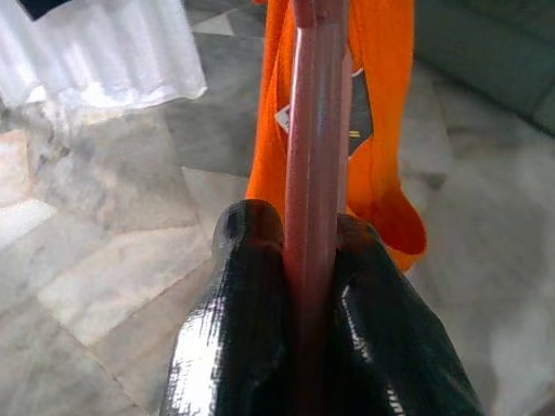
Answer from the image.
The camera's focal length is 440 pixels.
Operator: Is the spot at pixel x=112, y=156 nearer than 50 centimetres to the camera or not? Format: JSON
Robot: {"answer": false}
Operator: How far off is the spot at pixel x=382, y=268 from whoever took this picture, in centimetres? Format: JSON
Robot: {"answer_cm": 6.8}
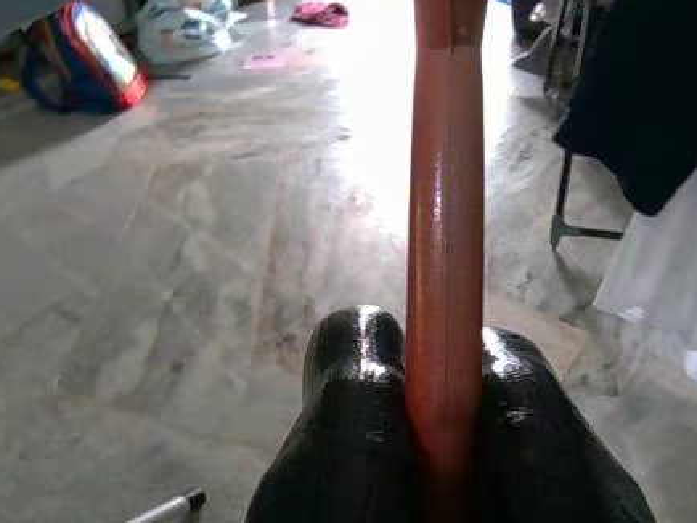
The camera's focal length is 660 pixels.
Operator: Is the spot at pixel x=440, y=355 nearer than 2.8 centimetres to the camera or not? Format: JSON
Robot: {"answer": false}
Operator: How far off is the spot at pixel x=294, y=286 from whoever took this picture, in centimetres? Format: JSON
Robot: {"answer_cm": 122.8}
